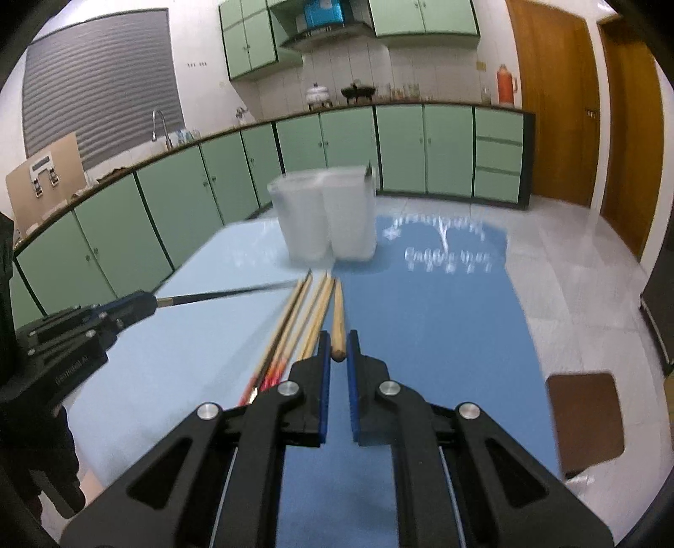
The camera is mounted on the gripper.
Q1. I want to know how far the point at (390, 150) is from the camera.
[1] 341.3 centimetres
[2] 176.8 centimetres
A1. 2

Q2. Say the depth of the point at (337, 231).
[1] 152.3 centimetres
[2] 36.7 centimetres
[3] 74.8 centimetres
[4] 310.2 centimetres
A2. 2

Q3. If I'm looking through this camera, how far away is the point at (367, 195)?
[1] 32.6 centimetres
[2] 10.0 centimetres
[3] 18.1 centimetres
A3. 1

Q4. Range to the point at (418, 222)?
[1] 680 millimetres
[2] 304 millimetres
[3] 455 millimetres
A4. 3

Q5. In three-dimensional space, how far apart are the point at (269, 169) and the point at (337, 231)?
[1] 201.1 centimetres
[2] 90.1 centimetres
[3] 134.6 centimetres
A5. 1

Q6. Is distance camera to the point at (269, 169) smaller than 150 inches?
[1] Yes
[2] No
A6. 1

